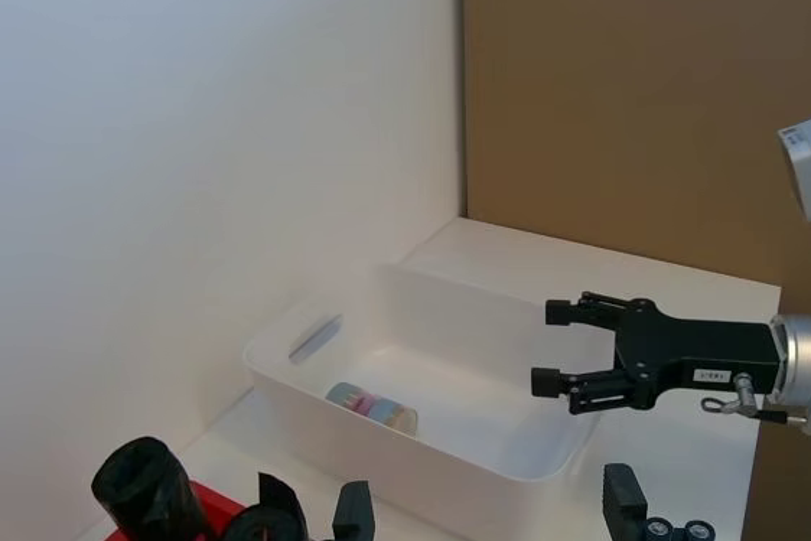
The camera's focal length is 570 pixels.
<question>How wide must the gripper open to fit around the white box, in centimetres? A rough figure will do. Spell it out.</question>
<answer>Twenty-two centimetres</answer>
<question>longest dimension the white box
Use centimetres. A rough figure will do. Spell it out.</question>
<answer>Thirty-one centimetres</answer>
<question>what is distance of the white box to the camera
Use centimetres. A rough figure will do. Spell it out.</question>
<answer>Sixty-three centimetres</answer>
